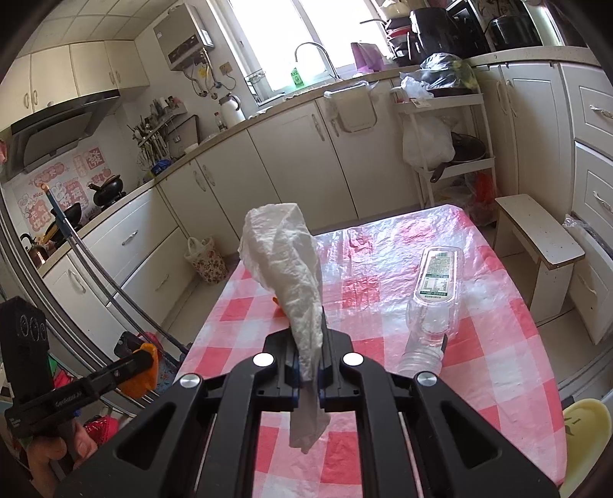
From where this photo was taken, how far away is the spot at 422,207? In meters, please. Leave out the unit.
1.047
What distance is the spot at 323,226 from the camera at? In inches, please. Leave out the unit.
51.0
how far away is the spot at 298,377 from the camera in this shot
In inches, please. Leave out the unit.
3.0
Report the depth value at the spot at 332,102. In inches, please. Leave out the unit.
31.7
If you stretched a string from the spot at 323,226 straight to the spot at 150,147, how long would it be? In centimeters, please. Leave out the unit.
154.9
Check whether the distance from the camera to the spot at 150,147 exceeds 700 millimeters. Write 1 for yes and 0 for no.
1
